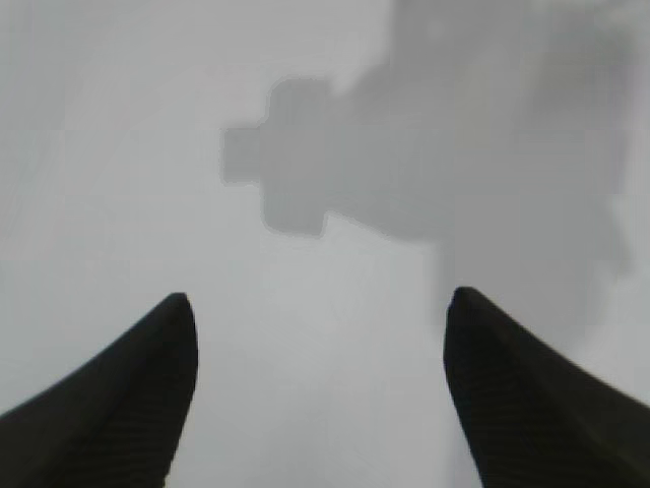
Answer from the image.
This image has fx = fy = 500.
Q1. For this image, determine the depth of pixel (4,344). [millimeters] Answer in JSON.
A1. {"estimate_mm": 278}

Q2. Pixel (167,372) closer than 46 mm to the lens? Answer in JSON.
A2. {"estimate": false}

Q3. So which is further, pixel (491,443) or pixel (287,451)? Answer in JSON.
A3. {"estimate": "pixel (287,451)"}

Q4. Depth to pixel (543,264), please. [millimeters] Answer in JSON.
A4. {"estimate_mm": 237}

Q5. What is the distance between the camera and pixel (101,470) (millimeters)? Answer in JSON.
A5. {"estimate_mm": 74}

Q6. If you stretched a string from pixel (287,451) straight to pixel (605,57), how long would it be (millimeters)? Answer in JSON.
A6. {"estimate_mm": 244}

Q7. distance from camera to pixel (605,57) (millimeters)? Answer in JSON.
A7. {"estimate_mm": 226}

